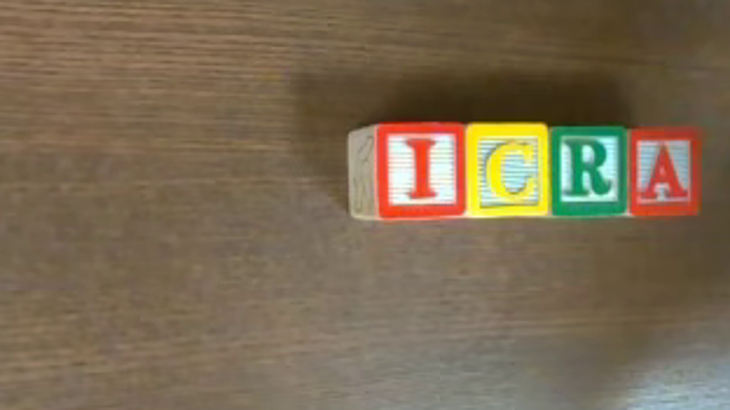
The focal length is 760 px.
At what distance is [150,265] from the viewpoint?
0.243m

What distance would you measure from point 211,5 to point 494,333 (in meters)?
0.151

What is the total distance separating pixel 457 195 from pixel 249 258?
0.235 ft

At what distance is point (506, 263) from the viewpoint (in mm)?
282

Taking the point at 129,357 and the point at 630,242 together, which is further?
the point at 630,242

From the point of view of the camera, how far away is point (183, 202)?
246 millimetres

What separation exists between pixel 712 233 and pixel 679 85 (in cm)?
6.1

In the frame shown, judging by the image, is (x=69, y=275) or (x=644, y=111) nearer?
(x=69, y=275)

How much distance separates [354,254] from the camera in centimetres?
26.4

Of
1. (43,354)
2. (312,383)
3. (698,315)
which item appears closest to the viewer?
(43,354)

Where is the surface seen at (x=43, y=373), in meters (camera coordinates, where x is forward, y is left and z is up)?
(0.233, 0.100, -0.053)

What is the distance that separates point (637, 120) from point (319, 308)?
0.475 feet

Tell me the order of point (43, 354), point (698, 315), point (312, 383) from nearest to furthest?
1. point (43, 354)
2. point (312, 383)
3. point (698, 315)

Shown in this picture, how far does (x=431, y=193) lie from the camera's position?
24.1cm

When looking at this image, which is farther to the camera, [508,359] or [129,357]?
[508,359]

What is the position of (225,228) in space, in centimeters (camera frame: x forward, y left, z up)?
(25.0, 4.6, -0.8)

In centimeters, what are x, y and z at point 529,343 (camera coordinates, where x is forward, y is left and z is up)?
(28.5, -6.3, -5.3)

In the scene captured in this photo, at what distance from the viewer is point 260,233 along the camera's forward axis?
0.254 metres

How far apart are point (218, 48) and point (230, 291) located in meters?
0.079

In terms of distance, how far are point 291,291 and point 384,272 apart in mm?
34

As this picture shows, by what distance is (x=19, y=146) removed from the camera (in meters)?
0.232

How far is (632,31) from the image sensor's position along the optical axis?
298 mm

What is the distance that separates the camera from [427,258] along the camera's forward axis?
0.272 m
